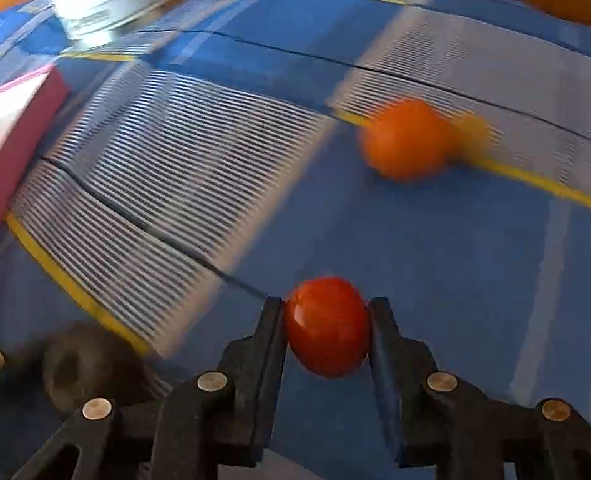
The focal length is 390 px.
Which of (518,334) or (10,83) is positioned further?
(10,83)

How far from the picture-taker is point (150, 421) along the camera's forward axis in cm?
7.3

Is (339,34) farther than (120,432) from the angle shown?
Yes

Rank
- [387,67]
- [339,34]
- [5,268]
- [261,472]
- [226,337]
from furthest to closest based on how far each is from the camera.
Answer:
1. [339,34]
2. [387,67]
3. [5,268]
4. [226,337]
5. [261,472]

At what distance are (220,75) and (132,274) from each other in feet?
0.481

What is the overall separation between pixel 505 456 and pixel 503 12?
0.326 meters

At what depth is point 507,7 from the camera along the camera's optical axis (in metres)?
0.250

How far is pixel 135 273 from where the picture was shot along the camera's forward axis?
16.6 cm

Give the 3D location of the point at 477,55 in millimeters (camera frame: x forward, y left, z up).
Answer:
(219, -124, 125)

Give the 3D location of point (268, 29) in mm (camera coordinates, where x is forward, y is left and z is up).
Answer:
(263, 23, 160)

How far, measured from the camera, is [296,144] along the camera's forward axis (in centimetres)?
19.6

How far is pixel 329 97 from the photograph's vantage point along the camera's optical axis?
0.697ft

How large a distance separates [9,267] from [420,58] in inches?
11.36

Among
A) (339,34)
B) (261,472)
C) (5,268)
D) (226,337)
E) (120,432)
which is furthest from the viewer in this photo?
(339,34)

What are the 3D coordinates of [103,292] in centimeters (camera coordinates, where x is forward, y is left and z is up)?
(16.2, 9.0, -2.6)

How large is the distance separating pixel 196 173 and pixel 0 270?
0.136 meters

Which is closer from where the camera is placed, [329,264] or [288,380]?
[288,380]

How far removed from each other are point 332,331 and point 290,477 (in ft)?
0.195

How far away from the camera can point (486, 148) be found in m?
0.163

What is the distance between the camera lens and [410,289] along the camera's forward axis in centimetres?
14.7

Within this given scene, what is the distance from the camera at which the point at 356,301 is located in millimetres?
112

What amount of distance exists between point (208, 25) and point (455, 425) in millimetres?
320

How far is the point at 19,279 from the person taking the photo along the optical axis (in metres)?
0.170
